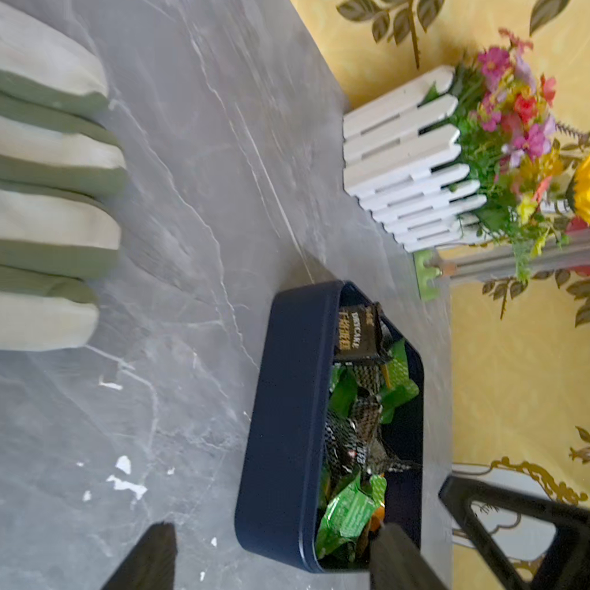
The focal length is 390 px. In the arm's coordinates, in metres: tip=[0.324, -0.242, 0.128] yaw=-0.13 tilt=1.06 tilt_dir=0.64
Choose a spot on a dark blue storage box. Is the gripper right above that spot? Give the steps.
Dark blue storage box: at (282, 470)
Spot straight below the gripper: (47, 484)
Offset right in the image: about 0.128 m
Offset up in the image: about -0.007 m, after correcting for the viewing angle (in raw pixels, the point is above the landing spot)
Image right, in the arm's axes = (cos(yaw), sin(yaw)) = (cos(-0.13), sin(-0.13)) = (0.992, -0.130)
Image up, in the arm's axes = (-sin(yaw), cos(yaw)) = (0.130, 0.992)
Move = offset right * image right + offset up * image up = 0.128 * (0.992, -0.130) + (-0.007) * (0.130, 0.992) = (0.126, -0.024) m
Goal = tip + move = (0.324, -0.242) + (0.126, -0.024) = (0.450, -0.266) m
Length of the move = sqrt(0.126^2 + (-0.024)^2) = 0.128 m
Lined up (within 0.02 m)? 0.128 >= 0.02, so no
